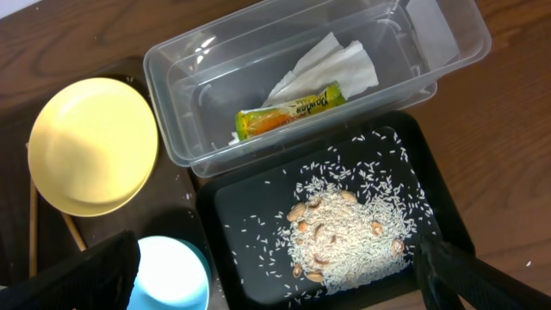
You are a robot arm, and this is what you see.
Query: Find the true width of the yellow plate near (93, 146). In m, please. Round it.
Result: Something like 0.19 m.
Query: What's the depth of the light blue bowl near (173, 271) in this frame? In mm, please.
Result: Maybe 348 mm.
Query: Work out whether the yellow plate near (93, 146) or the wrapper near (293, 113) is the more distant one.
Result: Farther: the yellow plate
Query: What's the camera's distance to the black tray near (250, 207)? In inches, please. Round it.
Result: Somewhere near 14 in.
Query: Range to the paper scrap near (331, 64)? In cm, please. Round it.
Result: Depth: 33 cm.
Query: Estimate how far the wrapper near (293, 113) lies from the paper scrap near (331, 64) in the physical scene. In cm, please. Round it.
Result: About 8 cm, straight-line.
